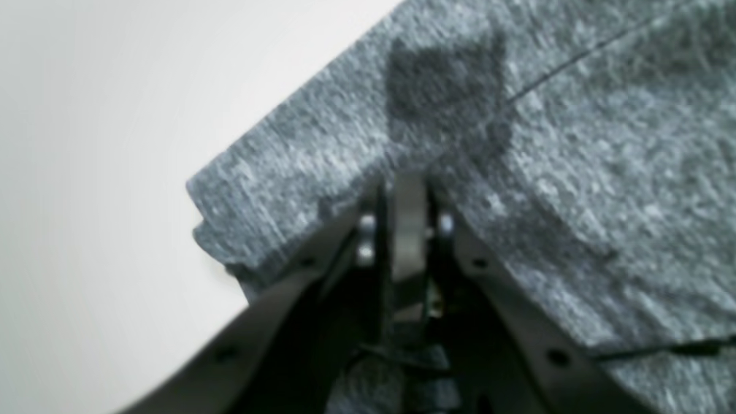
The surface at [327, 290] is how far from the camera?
8 cm
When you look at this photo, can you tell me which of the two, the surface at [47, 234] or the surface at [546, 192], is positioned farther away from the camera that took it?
the surface at [47, 234]
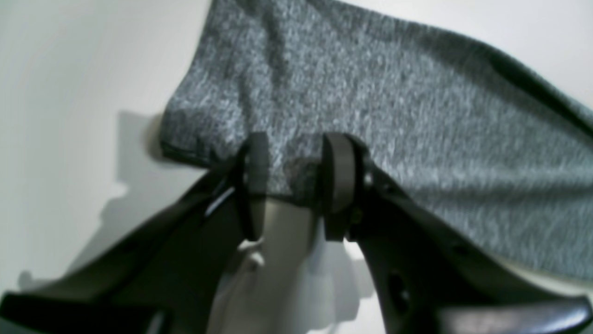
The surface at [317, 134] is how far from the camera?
13 cm
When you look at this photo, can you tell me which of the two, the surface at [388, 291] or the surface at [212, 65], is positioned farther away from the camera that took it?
the surface at [212, 65]
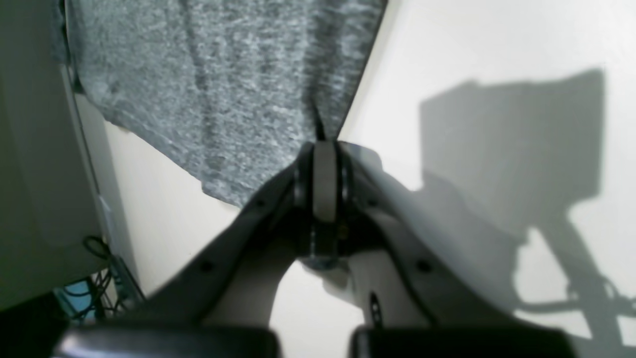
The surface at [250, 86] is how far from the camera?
15 cm
